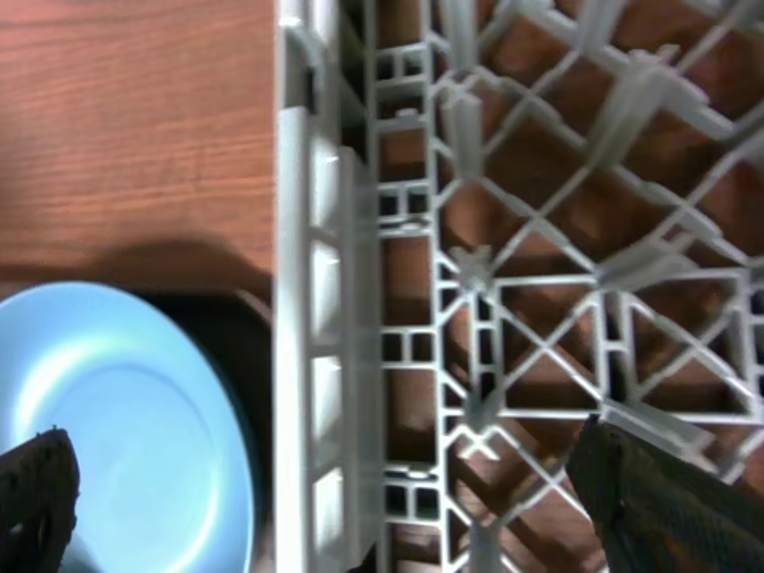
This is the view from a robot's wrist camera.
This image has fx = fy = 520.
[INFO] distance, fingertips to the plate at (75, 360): 23.6 cm
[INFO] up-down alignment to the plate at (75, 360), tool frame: down: 8.7 cm
